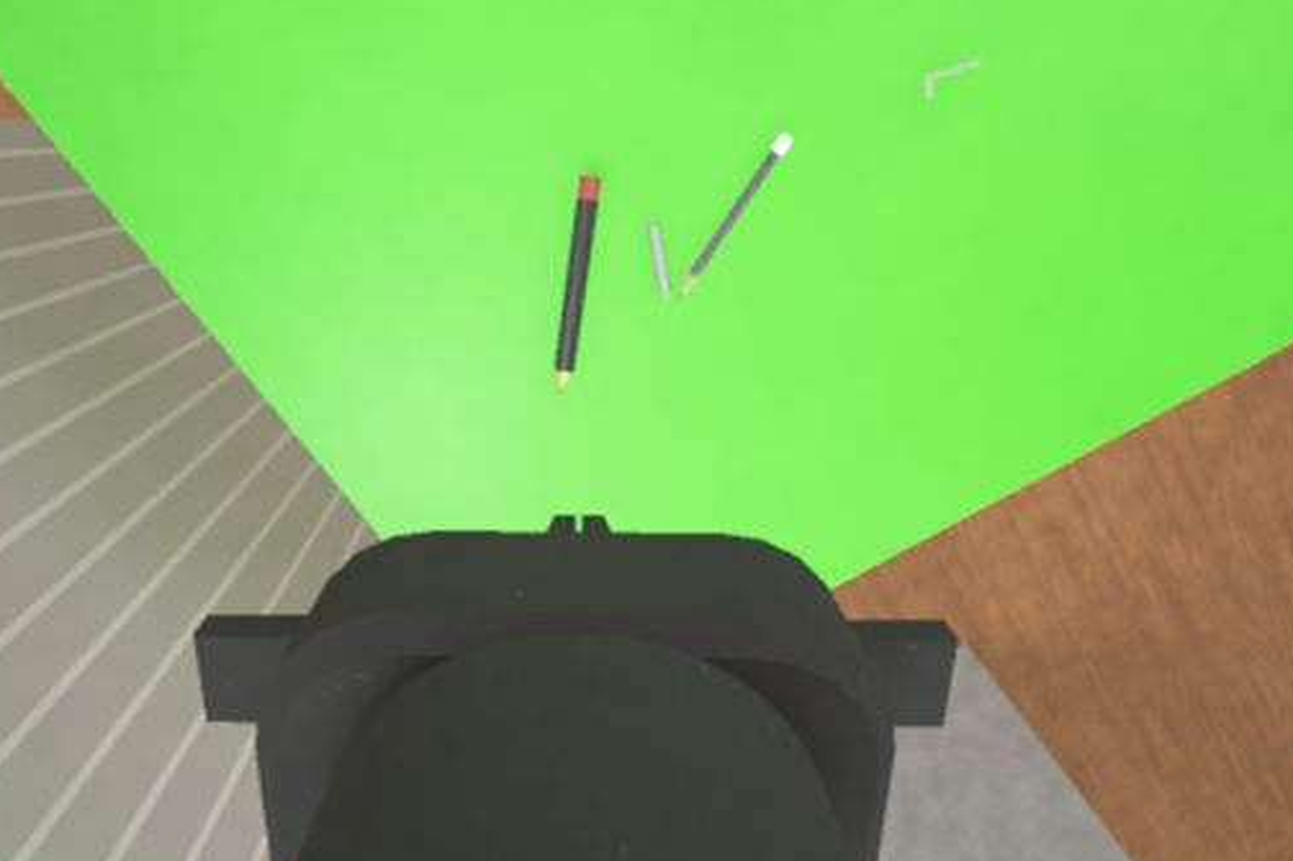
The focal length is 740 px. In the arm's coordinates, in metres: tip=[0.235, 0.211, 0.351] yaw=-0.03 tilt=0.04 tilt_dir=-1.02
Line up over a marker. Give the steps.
Marker: at (577, 278)
Spot straight below the gripper: (572, 275)
Gap right in the image ≈ 0.003 m
Gap up in the image ≈ -0.002 m
Image right, in the arm's axes = (cos(yaw), sin(yaw)) = (cos(-0.03), sin(-0.03)) = (1.000, -0.030)
Image up, in the arm's axes = (-sin(yaw), cos(yaw)) = (0.030, 1.000)
Move = gap right × image right + gap up × image up = 0.003 × (1.000, -0.030) + (-0.002) × (0.030, 1.000) = (0.003, -0.002) m
Goal = tip + move = (0.235, 0.211) + (0.003, -0.002) = (0.238, 0.209) m
Distance to move = √(0.003² + (-0.002)²) = 0.004 m
Lined up before the move (within 0.02 m)? 0.004 < 0.02, so yes
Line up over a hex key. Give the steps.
Hex key: at (942, 73)
Spot straight below the gripper: (572, 275)
Gap right in the image ≈ 0.216 m
Gap up in the image ≈ 0.121 m
Image right, in the arm's axes = (cos(yaw), sin(yaw)) = (cos(-0.03), sin(-0.03)) = (1.000, -0.030)
Image up, in the arm's axes = (-sin(yaw), cos(yaw)) = (0.030, 1.000)
Move = gap right × image right + gap up × image up = 0.216 × (1.000, -0.030) + 0.121 × (0.030, 1.000) = (0.220, 0.115) m
Goal = tip + move = (0.235, 0.211) + (0.220, 0.115) = (0.455, 0.326) m
Distance to move = √(0.220² + 0.115²) = 0.248 m
Lined up before the move (within 0.02 m)? 0.248 ≥ 0.02, so no
